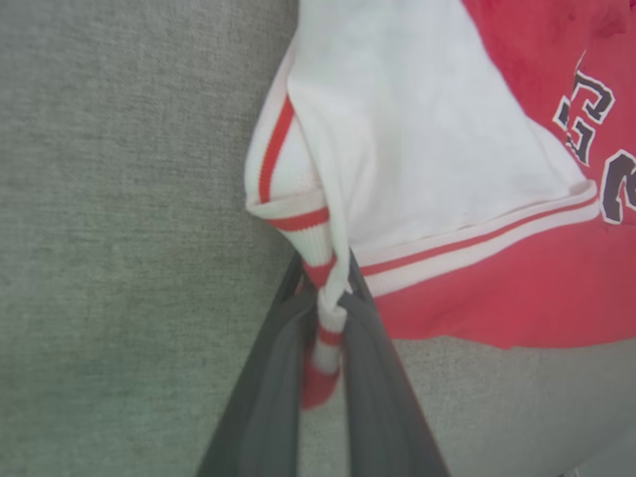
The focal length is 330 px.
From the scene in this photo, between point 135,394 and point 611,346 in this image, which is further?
point 611,346

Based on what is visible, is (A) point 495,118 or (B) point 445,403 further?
(B) point 445,403

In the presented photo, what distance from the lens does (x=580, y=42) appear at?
16.0cm

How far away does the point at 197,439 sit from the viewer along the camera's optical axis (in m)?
0.113

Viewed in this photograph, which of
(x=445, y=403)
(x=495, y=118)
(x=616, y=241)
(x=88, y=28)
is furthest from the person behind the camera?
(x=616, y=241)

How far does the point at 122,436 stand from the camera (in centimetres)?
10.4

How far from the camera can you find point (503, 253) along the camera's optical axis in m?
0.138

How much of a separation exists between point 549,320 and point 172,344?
184 mm

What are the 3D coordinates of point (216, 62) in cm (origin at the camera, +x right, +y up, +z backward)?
(-3.3, 5.8, -10.6)

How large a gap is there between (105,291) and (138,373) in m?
0.028

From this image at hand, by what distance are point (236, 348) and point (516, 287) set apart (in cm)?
12.7

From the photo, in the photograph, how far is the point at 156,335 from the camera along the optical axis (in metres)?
0.105

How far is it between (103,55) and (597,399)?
32.0 centimetres

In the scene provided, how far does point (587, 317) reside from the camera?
18.4 centimetres

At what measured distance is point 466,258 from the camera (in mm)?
131

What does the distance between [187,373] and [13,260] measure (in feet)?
0.193

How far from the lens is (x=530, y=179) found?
0.141 metres

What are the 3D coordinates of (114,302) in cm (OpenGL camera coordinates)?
(-6.0, -1.9, -10.0)

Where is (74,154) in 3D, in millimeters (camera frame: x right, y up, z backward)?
(-69, 24, -94)

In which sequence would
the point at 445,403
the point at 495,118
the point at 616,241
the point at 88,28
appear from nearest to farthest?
1. the point at 88,28
2. the point at 495,118
3. the point at 445,403
4. the point at 616,241

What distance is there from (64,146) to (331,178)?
0.076 meters

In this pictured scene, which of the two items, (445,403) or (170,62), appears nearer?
(170,62)

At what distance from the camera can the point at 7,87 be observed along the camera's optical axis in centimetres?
8.8
